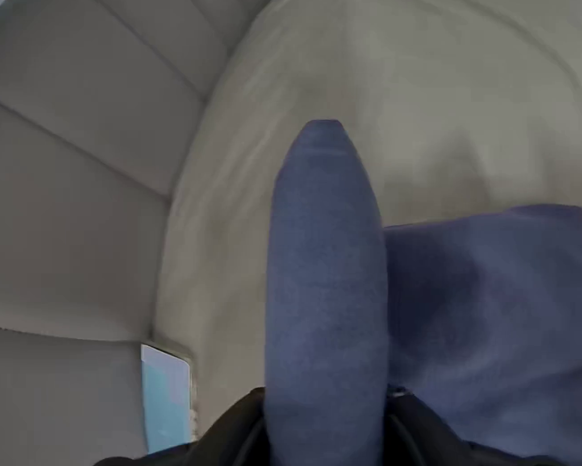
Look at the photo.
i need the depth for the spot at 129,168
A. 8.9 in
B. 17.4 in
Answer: A
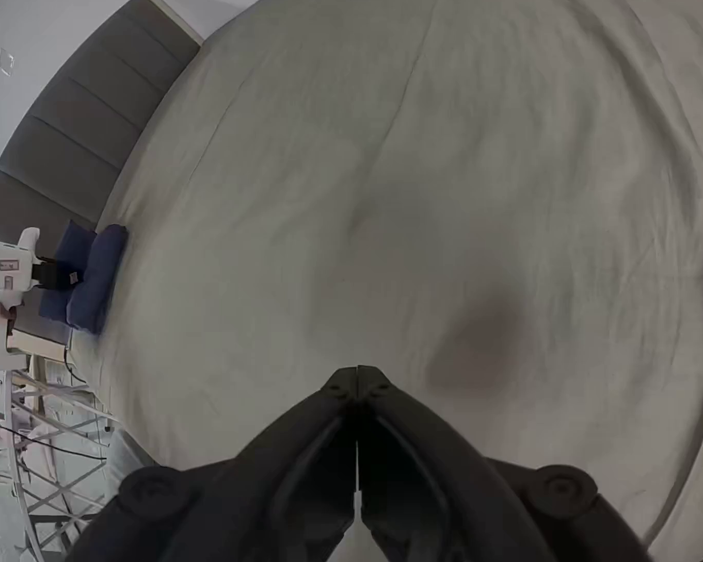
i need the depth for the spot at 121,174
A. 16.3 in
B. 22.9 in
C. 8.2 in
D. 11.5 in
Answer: B
